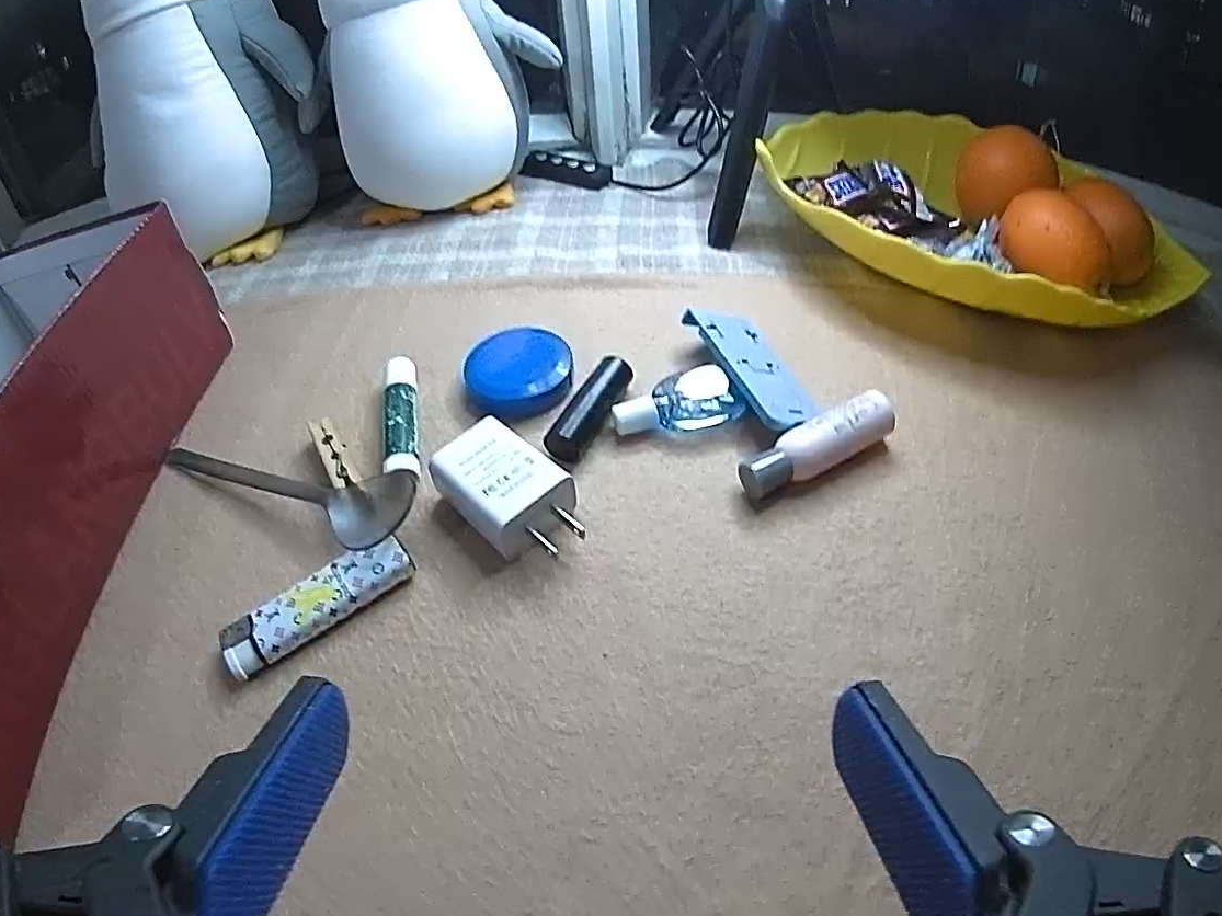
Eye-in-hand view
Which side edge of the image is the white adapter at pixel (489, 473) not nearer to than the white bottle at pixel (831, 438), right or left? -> Right.
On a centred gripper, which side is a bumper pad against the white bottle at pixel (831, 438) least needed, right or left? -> Left.
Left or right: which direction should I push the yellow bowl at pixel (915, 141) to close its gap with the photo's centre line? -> Left.
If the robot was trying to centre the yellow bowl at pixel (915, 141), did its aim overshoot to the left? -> Yes.
